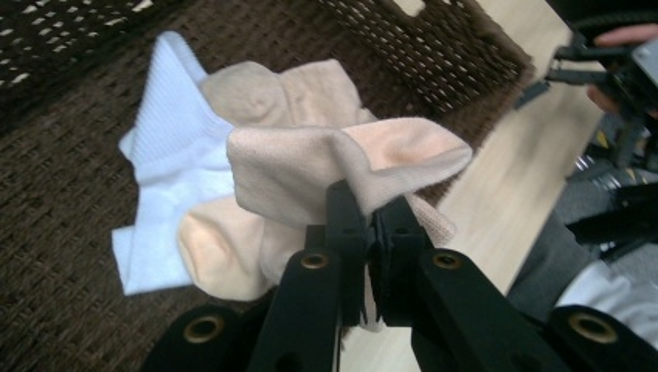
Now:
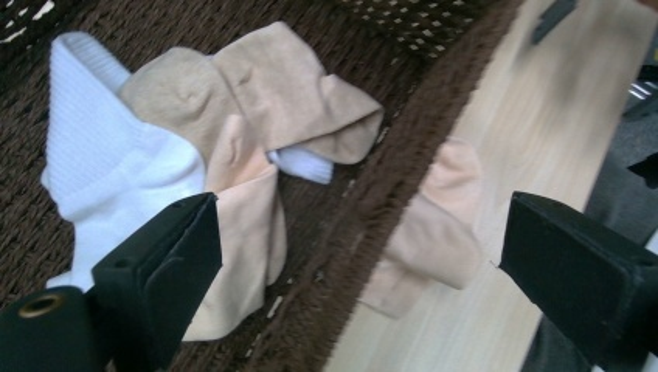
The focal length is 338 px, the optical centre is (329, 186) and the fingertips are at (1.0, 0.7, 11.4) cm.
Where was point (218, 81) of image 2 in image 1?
[281, 96]
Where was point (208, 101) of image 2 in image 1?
[271, 110]
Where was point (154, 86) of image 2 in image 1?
[231, 89]
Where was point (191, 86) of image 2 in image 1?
[261, 95]
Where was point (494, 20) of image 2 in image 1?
[498, 102]
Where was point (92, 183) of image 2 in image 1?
[166, 157]
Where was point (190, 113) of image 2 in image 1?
[255, 117]
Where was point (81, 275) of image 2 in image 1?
[142, 231]
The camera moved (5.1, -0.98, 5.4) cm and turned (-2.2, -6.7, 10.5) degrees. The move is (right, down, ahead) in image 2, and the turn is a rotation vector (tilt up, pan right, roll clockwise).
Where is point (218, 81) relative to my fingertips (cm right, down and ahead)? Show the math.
Same point in image 1: (281, 96)
Lens distortion: small
With the camera's turn undone = (281, 96) rotated by (2.2, 6.7, -10.5) degrees = (304, 90)
Parallax in x = 304 - 218 = 86 px
Pixels from centre = 304 - 329 = -25 px
Depth = (focal length × move right - pixels from centre × move ahead) / parallax = (338 × 5.1 - (-25) × 5.4) / 86 = (1723.8 - (-135)) / 86 = 1858.8 / 86 = 21.6 cm
Right of the camera = (x - centre x) × depth / focal length = (218 - 329) × 21.6 / 338 = -7.1 cm
Down from the camera = (y - centre y) × depth / focal length = (81 - 186) × 21.6 / 338 = -6.7 cm
From the fingertips = (right, down, depth) - fingertips = (-7.1, -6.7, 21.6) - (1.0, 0.7, 11.4) = (-8.1, -7.4, 10.2) cm
Is that point where the fingertips would close? no
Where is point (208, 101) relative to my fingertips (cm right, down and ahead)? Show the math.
Same point in image 1: (271, 110)
Lens distortion: small
With the camera's turn undone = (271, 110) rotated by (2.2, 6.7, -10.5) degrees = (297, 106)
Parallax in x = 297 - 208 = 89 px
Pixels from centre = 297 - 329 = -32 px
Depth = (focal length × move right - pixels from centre × move ahead) / parallax = (338 × 5.1 - (-32) × 5.4) / 89 = (1723.8 - (-172.8)) / 89 = 1896.6 / 89 = 21.3 cm
Right of the camera = (x - centre x) × depth / focal length = (208 - 329) × 21.3 / 338 = -7.6 cm
Down from the camera = (y - centre y) × depth / focal length = (101 - 186) × 21.3 / 338 = -5.4 cm
From the fingertips = (right, down, depth) - fingertips = (-7.6, -5.4, 21.3) - (1.0, 0.7, 11.4) = (-8.6, -6.1, 9.9) cm
Is that point where the fingertips would close? no
